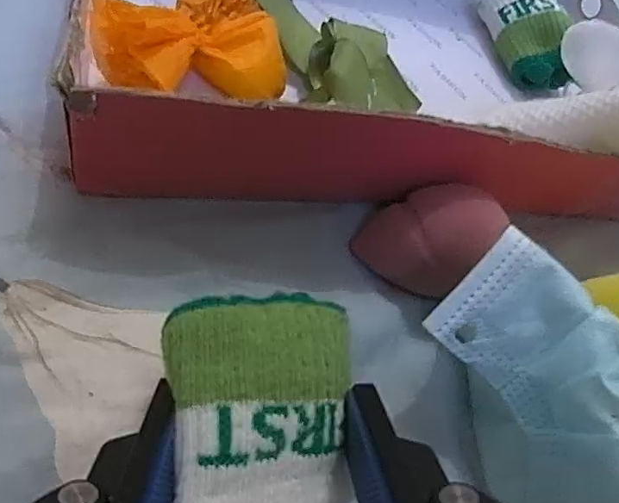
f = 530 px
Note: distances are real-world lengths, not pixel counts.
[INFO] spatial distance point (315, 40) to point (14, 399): 6.8 in
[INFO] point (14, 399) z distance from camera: 4.7 in
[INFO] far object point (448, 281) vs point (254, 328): point (448, 281)
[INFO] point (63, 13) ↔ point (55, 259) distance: 4.6 in
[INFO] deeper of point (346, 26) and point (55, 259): point (346, 26)
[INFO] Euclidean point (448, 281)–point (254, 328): 3.3 in
